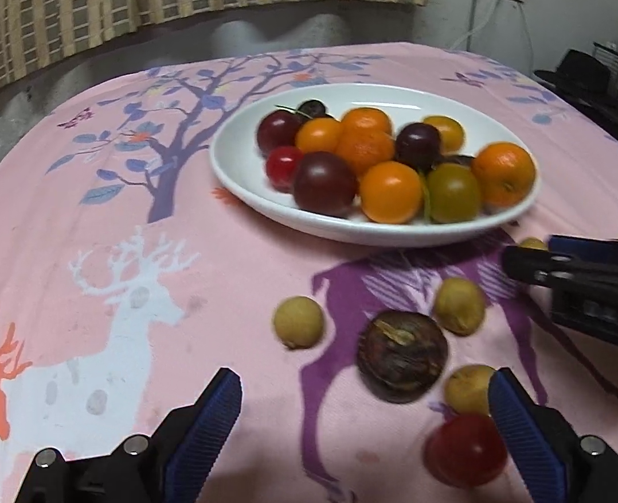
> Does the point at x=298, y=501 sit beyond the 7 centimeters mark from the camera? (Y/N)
Y
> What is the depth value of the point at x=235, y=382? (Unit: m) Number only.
0.110
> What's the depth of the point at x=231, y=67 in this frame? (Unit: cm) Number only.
50.9
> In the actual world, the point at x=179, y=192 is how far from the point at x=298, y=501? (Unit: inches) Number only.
9.2
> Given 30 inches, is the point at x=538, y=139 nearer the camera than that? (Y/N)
Y
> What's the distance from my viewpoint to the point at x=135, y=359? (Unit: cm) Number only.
16.2
